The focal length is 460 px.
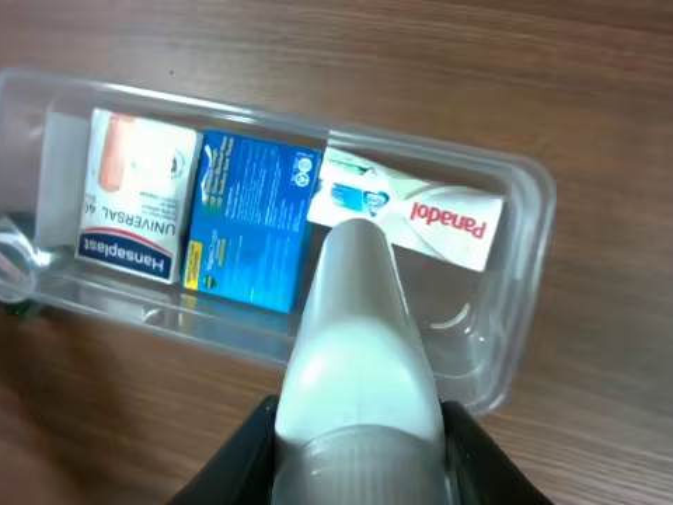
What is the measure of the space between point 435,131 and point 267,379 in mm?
226

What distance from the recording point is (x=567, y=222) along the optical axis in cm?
29.4

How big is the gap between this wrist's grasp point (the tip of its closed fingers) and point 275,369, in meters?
0.275

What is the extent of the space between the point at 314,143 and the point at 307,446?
0.277 meters

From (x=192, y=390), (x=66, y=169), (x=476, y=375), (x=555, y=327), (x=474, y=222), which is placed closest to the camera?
(x=476, y=375)

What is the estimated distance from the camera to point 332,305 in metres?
0.091

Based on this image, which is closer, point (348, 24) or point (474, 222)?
point (474, 222)

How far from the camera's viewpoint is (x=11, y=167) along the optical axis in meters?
0.401

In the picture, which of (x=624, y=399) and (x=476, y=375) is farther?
(x=624, y=399)

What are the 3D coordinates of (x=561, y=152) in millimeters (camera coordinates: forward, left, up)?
(291, -150, 67)

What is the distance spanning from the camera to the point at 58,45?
0.379 meters

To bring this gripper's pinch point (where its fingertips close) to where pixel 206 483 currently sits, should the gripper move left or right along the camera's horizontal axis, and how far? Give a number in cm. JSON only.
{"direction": "left", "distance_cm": 2.4}

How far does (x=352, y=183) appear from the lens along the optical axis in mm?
291

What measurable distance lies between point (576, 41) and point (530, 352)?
0.691ft

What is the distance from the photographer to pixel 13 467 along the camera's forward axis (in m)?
0.432

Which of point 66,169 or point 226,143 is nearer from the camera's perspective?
point 226,143

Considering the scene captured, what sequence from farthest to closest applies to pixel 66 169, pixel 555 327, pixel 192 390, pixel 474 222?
pixel 192 390 → pixel 66 169 → pixel 555 327 → pixel 474 222

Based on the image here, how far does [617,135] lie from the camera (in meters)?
0.281

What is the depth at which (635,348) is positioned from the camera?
291 mm

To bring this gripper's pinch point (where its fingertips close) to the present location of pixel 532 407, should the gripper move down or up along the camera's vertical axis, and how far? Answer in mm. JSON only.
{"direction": "down", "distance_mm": 76}

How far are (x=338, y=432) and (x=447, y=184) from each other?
22.5 centimetres

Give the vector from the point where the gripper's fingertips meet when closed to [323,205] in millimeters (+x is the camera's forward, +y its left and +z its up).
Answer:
(204, 15, 65)

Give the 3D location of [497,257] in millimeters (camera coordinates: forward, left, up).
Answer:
(308, -112, -3)

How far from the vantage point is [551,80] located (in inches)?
11.35

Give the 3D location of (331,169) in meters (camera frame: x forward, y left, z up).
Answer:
(0.295, 0.002, 0.054)

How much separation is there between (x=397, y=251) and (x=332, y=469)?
257 millimetres
